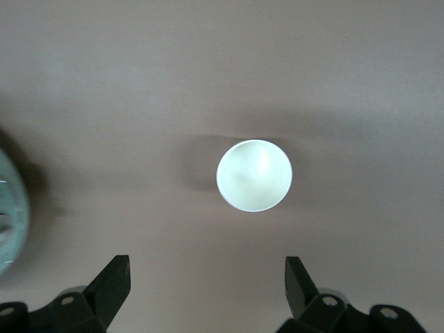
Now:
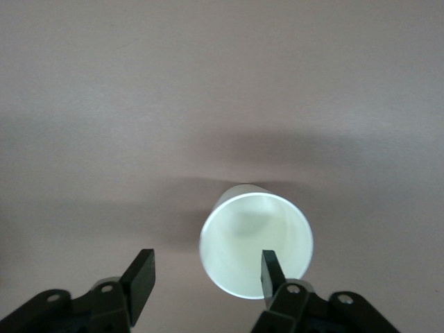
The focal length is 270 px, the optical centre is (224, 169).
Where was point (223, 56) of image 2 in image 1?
[232, 42]
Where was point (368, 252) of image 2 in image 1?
[339, 193]
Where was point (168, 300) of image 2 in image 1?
[190, 227]
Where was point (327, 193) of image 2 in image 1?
[309, 147]
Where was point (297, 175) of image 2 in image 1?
[287, 133]
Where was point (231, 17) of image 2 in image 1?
[238, 11]
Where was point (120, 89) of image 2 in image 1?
[155, 68]
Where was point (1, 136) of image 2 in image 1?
[68, 103]
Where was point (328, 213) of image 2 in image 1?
[310, 163]
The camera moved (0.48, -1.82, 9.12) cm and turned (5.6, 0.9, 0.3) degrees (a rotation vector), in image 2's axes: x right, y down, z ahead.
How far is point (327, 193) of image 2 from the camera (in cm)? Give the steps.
In image 1: (309, 147)
Lens distortion: small
Without the rotation = (309, 147) rotated by (-5.6, -0.9, -0.3) degrees = (304, 173)
Parallax in x = 304 - 327 = -23 px
Pixels from centre = 304 - 224 = 80 px
Depth = (focal length * move right - pixels from centre * move ahead) / parallax = (270 * 0.48 - 80 * 9.12) / (-23) = (129.6 - 729.6) / (-23) = -600 / (-23) = 26.1 cm
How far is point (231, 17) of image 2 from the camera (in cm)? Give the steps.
In image 1: (238, 11)
Lens distortion: small
Without the rotation = (238, 11) rotated by (-5.6, -0.9, -0.3) degrees = (232, 45)
Parallax in y = 45 - 17 = 28 px
Pixels from centre = 45 - 169 = -124 px
Depth = (focal length * move down - pixels from centre * move ahead) / parallax = (270 * (-1.82) - (-124) * 9.12) / 28 = (-491.4 - (-1130.88)) / 28 = 639.48 / 28 = 22.8 cm
